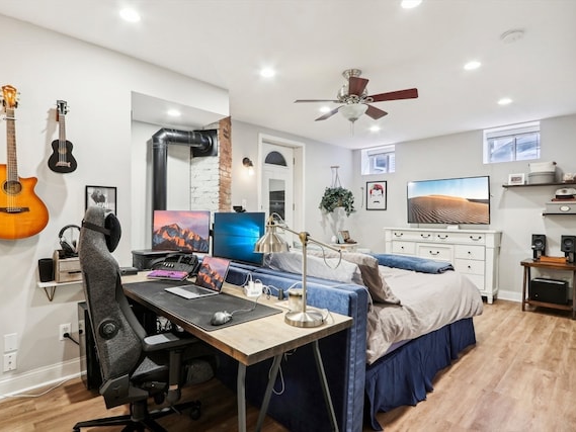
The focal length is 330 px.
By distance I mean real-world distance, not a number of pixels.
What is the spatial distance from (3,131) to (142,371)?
6.32 feet

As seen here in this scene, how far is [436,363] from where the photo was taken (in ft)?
8.40

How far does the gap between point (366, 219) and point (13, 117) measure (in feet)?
18.1

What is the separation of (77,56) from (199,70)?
3.20 ft

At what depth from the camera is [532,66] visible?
295 centimetres

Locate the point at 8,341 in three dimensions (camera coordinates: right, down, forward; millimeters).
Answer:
(-1896, 852, 2190)

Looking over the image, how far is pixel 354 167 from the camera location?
6.69 meters

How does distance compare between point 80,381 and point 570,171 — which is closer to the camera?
point 80,381

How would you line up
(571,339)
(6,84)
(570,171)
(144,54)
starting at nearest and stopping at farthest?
(6,84)
(144,54)
(571,339)
(570,171)

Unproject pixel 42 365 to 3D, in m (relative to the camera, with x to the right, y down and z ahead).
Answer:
(-1.77, 1.08, 2.33)

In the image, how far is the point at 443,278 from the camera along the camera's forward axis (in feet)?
9.48

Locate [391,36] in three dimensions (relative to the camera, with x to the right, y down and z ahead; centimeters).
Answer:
(78, -135, 249)

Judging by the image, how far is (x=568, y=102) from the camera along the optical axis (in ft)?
12.8

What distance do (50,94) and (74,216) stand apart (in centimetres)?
90

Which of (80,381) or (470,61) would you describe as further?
(470,61)

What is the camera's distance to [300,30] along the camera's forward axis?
2415mm

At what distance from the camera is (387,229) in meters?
5.72

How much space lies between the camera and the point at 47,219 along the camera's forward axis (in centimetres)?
228

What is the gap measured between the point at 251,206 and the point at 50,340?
2.87 metres

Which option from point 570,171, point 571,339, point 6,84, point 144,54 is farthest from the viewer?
point 570,171

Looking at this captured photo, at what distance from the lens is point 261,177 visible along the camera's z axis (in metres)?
5.00

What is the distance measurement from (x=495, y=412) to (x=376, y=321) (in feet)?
3.48
